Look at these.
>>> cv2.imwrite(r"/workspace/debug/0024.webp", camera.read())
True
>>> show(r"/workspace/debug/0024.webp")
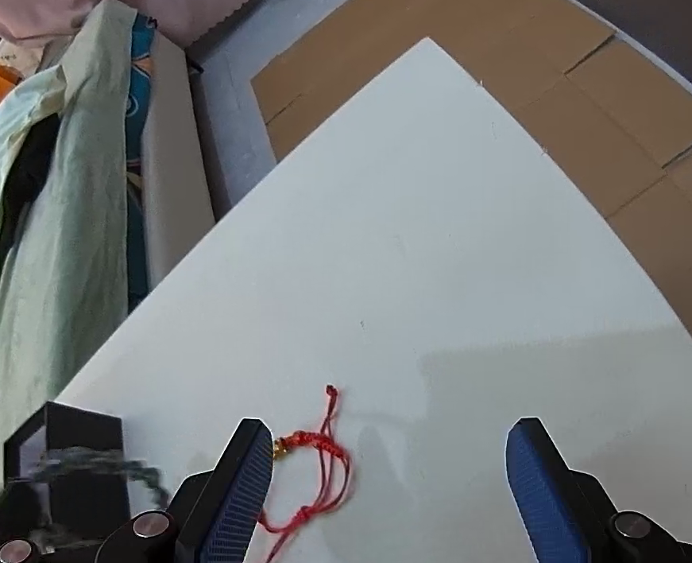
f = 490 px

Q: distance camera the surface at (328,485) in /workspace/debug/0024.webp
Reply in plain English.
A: I'd estimate 191 mm.
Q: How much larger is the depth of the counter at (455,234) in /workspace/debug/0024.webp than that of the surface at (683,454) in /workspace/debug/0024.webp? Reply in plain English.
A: The counter at (455,234) in /workspace/debug/0024.webp is 79 mm farther back.
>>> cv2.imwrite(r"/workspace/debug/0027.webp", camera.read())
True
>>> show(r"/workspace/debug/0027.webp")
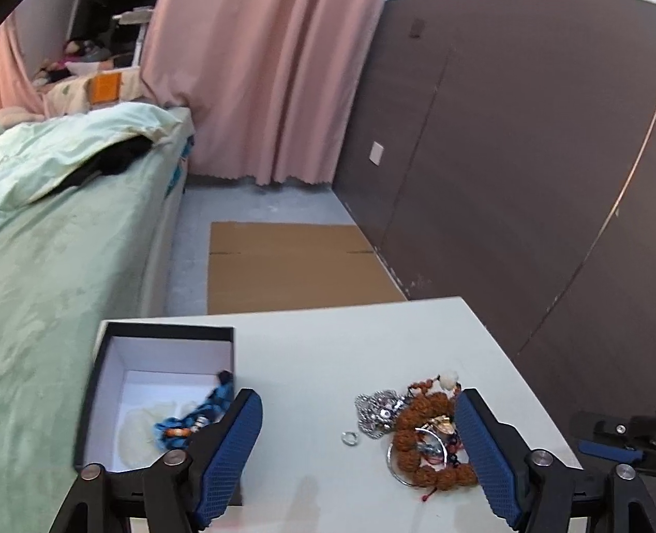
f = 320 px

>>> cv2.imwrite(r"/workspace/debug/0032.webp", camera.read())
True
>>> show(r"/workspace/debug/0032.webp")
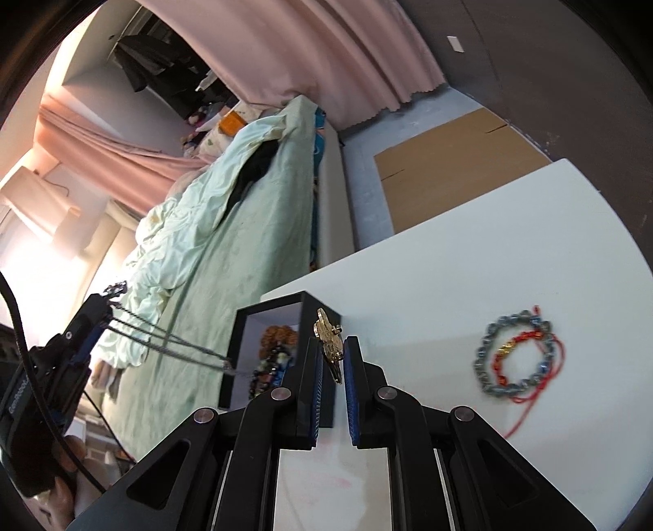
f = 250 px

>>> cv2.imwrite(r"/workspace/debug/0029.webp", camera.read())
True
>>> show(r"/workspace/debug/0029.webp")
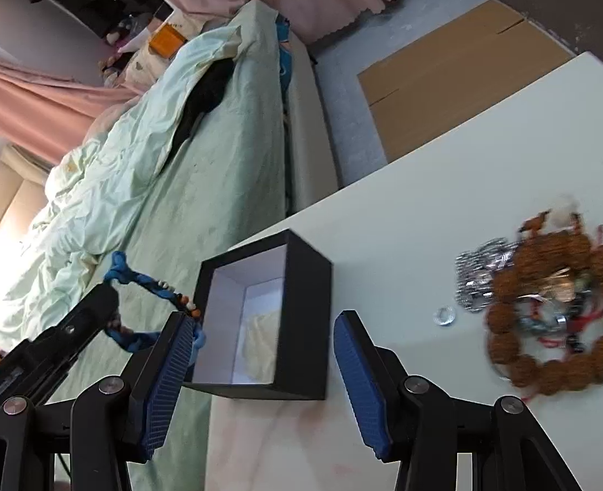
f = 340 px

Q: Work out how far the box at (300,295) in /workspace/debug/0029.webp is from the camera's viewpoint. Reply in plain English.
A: The box at (300,295) in /workspace/debug/0029.webp sits about 232 mm away.
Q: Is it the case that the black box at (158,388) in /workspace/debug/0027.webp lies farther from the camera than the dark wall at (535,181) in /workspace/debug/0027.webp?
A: no
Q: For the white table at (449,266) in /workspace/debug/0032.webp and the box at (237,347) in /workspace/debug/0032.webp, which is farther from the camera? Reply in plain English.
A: Farther: the box
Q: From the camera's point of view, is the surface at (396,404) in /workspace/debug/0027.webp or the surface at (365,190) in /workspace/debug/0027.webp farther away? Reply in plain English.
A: The surface at (365,190) in /workspace/debug/0027.webp is deeper.
